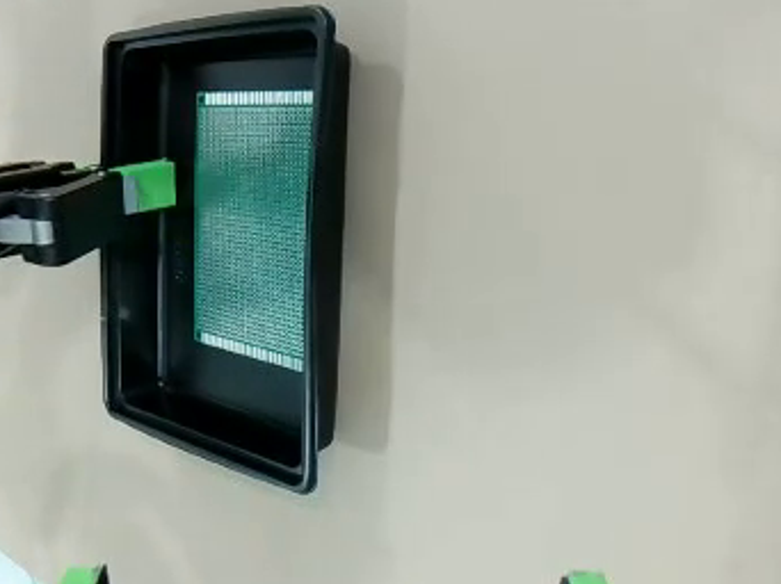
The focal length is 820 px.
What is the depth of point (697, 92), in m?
0.224
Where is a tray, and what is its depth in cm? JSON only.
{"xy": [220, 423], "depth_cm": 37.8}
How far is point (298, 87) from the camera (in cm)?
32.7
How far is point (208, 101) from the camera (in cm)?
36.0
